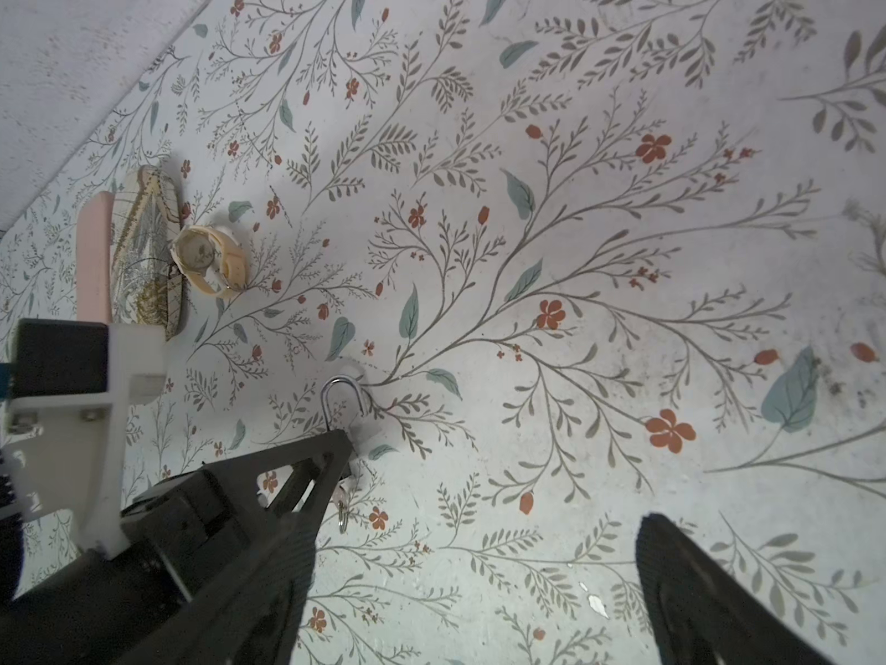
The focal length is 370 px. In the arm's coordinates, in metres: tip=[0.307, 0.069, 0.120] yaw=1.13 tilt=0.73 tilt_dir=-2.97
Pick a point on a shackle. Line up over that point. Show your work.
Shackle: at (342, 397)
Where the gripper would land: (568, 450)
Gap right in the image ≈ -0.156 m
Gap up in the image ≈ 0.021 m
Image right, in the arm's axes = (cos(yaw), sin(yaw)) = (cos(1.13), sin(1.13)) = (0.427, 0.904)
Image up, in the arm's axes = (-sin(yaw), cos(yaw)) = (-0.904, 0.427)
Move = gap right × image right + gap up × image up = -0.156 × (0.427, 0.904) + 0.021 × (-0.904, 0.427) = (-0.086, -0.132) m
Target = tip + move = (0.307, 0.069) + (-0.086, -0.132) = (0.221, -0.063) m
Distance to move = √((-0.086)² + (-0.132)²) = 0.158 m
Lined up before moving (within 0.02 m)? 0.158 ≥ 0.02, so no
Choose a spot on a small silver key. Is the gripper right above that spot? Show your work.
Small silver key: at (342, 514)
Where the gripper would land: (568, 450)
Gap right in the image ≈ -0.155 m
Gap up in the image ≈ -0.052 m
Image right, in the arm's axes = (cos(yaw), sin(yaw)) = (cos(1.13), sin(1.13)) = (0.427, 0.904)
Image up, in the arm's axes = (-sin(yaw), cos(yaw)) = (-0.904, 0.427)
Move = gap right × image right + gap up × image up = -0.155 × (0.427, 0.904) + (-0.052) × (-0.904, 0.427) = (-0.019, -0.162) m
Target = tip + move = (0.307, 0.069) + (-0.019, -0.162) = (0.288, -0.093) m
Distance to move = √((-0.019)² + (-0.162)²) = 0.163 m
Lined up (within 0.02 m)? 0.163 ≥ 0.02, so no
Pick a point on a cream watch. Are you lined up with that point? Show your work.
Cream watch: at (207, 262)
Where the gripper would land: (568, 450)
Gap right in the image ≈ -0.311 m
Gap up in the image ≈ 0.127 m
Image right, in the arm's axes = (cos(yaw), sin(yaw)) = (cos(1.13), sin(1.13)) = (0.427, 0.904)
Image up, in the arm's axes = (-sin(yaw), cos(yaw)) = (-0.904, 0.427)
Move = gap right × image right + gap up × image up = -0.311 × (0.427, 0.904) + 0.127 × (-0.904, 0.427) = (-0.248, -0.227) m
Target = tip + move = (0.307, 0.069) + (-0.248, -0.227) = (0.059, -0.158) m
Distance to move = √((-0.248)² + (-0.227)²) = 0.336 m
Lined up (within 0.02 m)? 0.336 ≥ 0.02, so no
